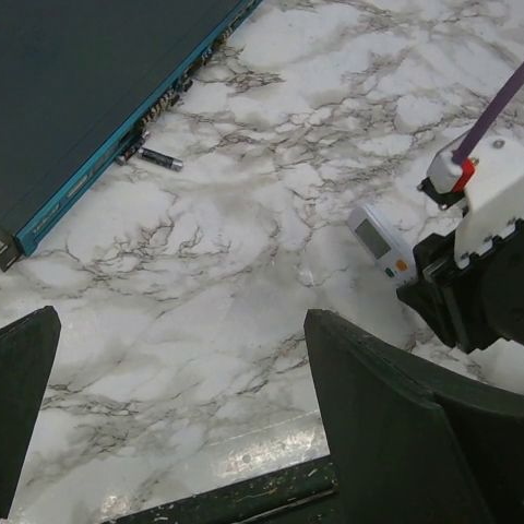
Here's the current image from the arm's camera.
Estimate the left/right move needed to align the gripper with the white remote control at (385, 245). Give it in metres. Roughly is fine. About 0.17 metres to the right.
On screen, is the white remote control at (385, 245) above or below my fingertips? In the picture, the white remote control at (385, 245) is above the fingertips.
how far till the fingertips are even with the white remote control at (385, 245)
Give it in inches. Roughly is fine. I'd say 7 inches.
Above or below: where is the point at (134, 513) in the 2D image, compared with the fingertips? In the 2D image, the point at (134, 513) is below the fingertips.
